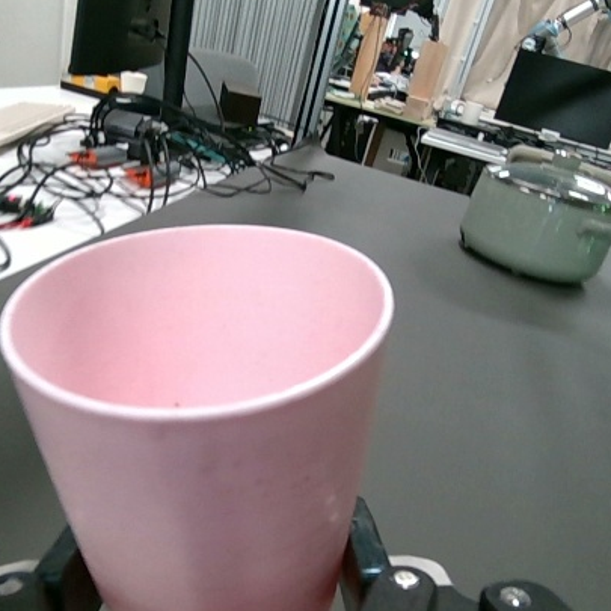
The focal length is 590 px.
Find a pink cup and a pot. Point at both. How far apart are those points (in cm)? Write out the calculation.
Pink cup: at (192, 362), depth ≈ 14.5 cm
Pot: at (545, 219), depth ≈ 90.3 cm
Offset in the image plane ≈ 49.1 cm
Depth offset = 90.3 - 14.5 = 75.8 cm
Total distance = √(offset in the image plane² + depth offset²) = √(49.1² + 75.8²) = 90.3 cm
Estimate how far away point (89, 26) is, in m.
0.885
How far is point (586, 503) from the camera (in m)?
0.469
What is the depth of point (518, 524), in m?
0.430
